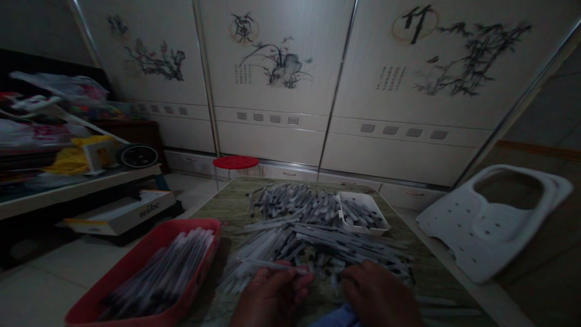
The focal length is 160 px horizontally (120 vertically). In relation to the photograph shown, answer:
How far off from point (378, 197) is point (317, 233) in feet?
1.34

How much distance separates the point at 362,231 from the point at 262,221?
28.6 centimetres

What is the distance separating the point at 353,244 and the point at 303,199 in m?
0.23

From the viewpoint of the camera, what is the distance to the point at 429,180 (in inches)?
45.05

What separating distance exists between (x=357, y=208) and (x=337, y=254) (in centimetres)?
18.9

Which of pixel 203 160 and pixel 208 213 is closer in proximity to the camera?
pixel 208 213

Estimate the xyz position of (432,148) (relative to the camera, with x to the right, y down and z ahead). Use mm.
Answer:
(992, -136, 1051)

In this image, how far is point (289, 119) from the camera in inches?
49.96

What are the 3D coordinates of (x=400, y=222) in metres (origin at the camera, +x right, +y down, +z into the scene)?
(0.369, 0.264, 0.506)

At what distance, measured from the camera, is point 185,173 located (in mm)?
1947

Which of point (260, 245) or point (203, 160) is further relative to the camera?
point (203, 160)

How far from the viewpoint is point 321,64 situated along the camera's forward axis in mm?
1023

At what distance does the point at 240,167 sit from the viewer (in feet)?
4.13

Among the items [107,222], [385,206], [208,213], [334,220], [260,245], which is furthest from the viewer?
[107,222]

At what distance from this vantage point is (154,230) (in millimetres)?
375

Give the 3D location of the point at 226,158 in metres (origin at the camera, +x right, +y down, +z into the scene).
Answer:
(-0.517, -0.050, 1.347)

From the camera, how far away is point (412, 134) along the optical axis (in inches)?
40.80

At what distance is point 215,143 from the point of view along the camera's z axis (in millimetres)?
1602

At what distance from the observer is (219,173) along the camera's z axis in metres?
1.62

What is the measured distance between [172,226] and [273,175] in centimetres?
113.4

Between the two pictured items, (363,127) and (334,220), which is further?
(363,127)

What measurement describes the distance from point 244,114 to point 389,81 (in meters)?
1.07

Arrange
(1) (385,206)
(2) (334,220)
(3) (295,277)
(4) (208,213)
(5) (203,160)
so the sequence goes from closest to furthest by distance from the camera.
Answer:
(3) (295,277) < (2) (334,220) < (4) (208,213) < (1) (385,206) < (5) (203,160)
